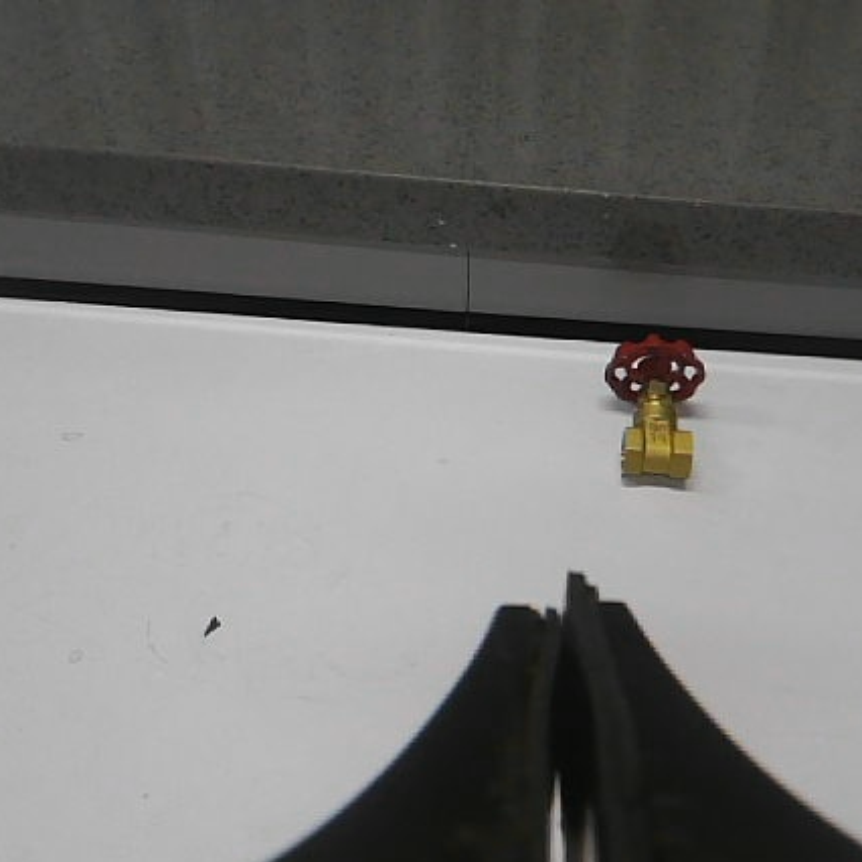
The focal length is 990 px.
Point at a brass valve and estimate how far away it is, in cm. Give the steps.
Position in the image: (652, 373)
Edge pixels: (646, 474), (657, 337)
Size in the image = √((657 - 646)² + (474 - 337)²) = 137 px
Real size ≈ 7.3 cm
Distance from the camera = focal length · real size / size in the image = 990 · 7.3 / 137 = 52.8 cm
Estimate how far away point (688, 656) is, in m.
0.415
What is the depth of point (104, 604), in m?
0.417
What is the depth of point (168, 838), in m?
0.342
